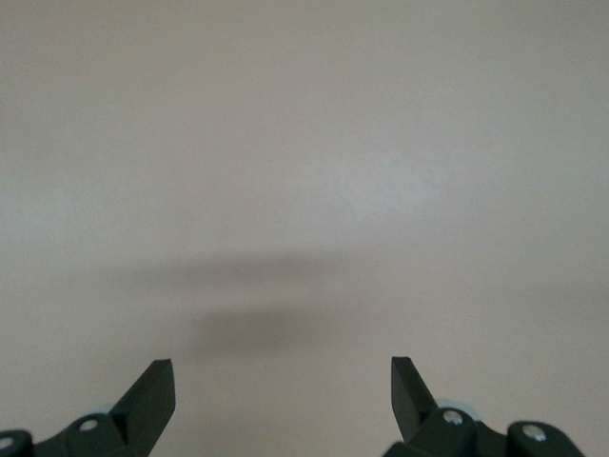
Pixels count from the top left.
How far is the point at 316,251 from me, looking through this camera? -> The camera is separated from the point at 316,251 by 432 mm.
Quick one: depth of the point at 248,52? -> The point at 248,52 lies at roughly 432 mm from the camera.
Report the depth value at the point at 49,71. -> The distance from the camera to the point at 49,71 is 448 mm.
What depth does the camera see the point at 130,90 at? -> Looking through the camera, the point at 130,90 is about 442 mm away.
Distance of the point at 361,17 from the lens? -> The distance between the lens and the point at 361,17 is 423 mm.
